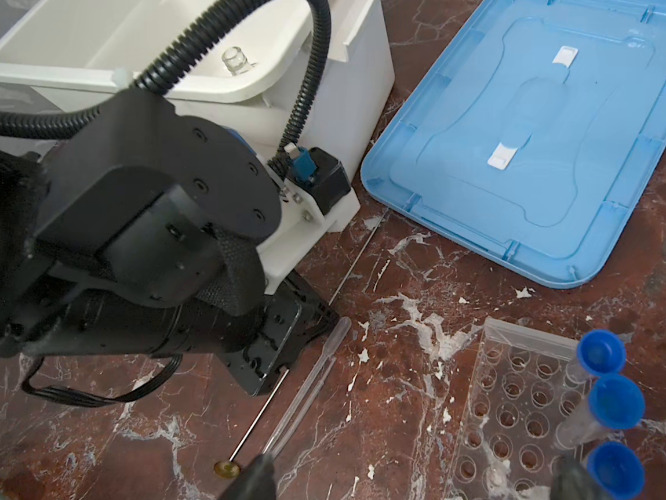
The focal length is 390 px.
In terms of distance from the camera, does pixel (84, 183) exceed the honeycomb rack seen at (503, 421)? nope
Which is further off, pixel (124, 473) or pixel (224, 100)? pixel (124, 473)
How far is the honeycomb rack seen at (503, 421) located from pixel (556, 91) in inches? A rough figure will do. 12 inches
What distance is pixel (244, 343) from the camera at in inches? A rough figure will do. 11 inches
depth of pixel (600, 278)
(in inches) A rough figure will do. 11 inches
From the camera, how far is pixel (529, 491) in inches? A rough figure will do. 10 inches
